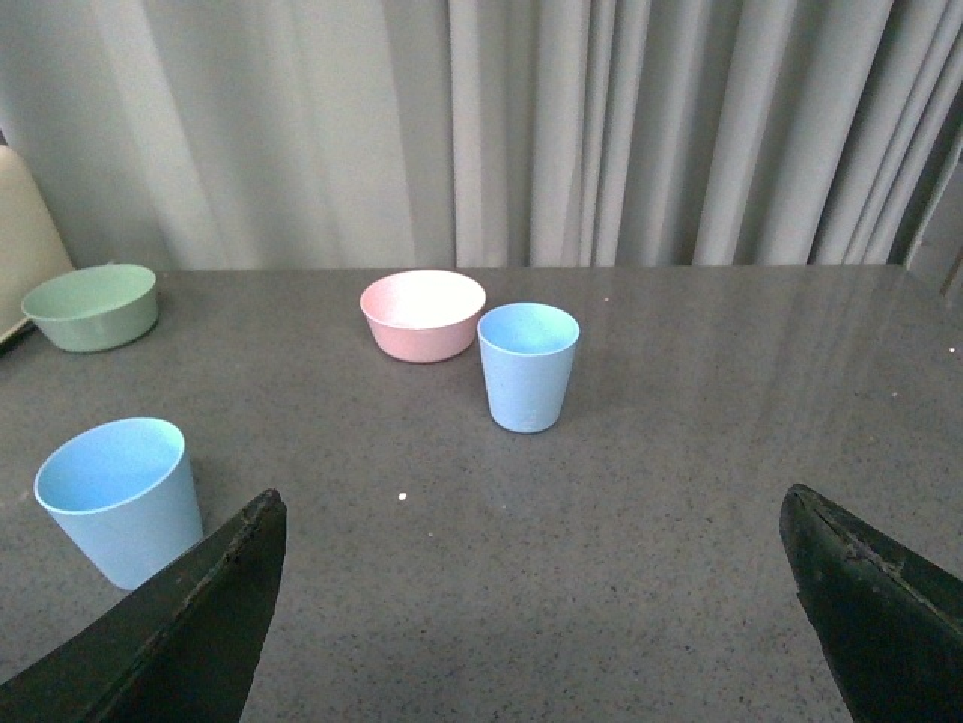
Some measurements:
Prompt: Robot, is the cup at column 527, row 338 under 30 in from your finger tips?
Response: Yes.

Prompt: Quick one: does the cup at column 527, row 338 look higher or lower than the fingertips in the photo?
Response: Higher.

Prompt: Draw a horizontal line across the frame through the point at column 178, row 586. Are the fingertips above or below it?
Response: Above.

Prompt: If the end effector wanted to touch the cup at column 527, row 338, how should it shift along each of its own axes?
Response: 1.1 in right, then 6.2 in down, then 14.4 in forward.

